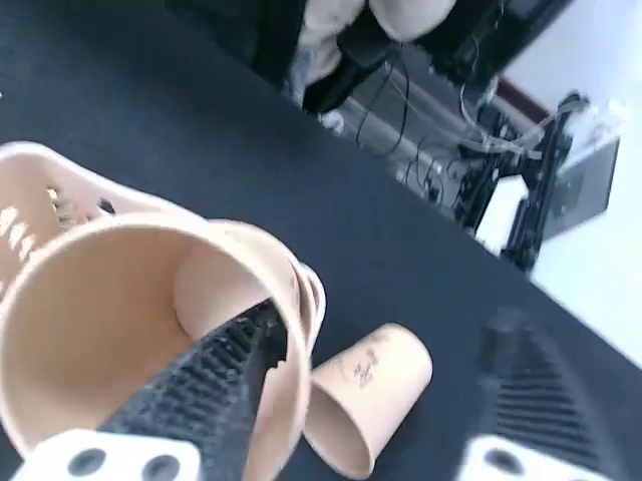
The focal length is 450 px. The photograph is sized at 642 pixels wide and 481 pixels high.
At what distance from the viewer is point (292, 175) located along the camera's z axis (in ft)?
1.369

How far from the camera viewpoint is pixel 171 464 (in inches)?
3.00

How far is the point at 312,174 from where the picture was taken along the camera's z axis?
1.395 ft

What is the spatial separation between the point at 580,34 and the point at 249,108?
1.459 metres

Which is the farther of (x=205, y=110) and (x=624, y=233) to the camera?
(x=624, y=233)

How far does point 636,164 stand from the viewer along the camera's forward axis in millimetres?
1075

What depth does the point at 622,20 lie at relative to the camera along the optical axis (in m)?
1.355

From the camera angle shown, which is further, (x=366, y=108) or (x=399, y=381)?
(x=366, y=108)

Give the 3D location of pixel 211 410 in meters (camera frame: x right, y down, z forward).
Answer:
(-0.021, 0.035, 0.091)

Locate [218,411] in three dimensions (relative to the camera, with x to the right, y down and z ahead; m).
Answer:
(-0.019, 0.035, 0.091)

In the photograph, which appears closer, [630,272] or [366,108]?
[630,272]

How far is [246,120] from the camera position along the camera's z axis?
0.422 metres

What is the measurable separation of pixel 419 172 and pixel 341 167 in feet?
3.165

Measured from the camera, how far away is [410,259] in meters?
0.426

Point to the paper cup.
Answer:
(109, 322)

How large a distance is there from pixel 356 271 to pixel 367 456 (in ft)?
0.488

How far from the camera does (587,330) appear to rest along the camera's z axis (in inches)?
18.36

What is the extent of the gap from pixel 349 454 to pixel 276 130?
281mm
